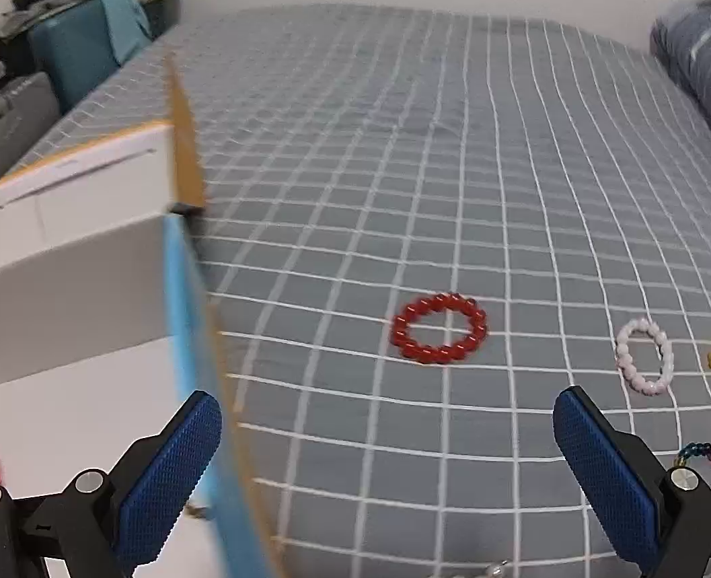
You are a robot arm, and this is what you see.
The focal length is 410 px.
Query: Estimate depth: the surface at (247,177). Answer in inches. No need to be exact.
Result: 20 in
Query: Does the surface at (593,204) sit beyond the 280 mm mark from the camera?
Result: yep
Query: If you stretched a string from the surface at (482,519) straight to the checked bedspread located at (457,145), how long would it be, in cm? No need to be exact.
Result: 48 cm
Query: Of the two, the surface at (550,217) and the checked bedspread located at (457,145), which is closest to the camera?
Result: the surface at (550,217)
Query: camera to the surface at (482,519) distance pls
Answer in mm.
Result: 224 mm
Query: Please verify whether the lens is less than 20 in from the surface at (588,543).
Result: yep
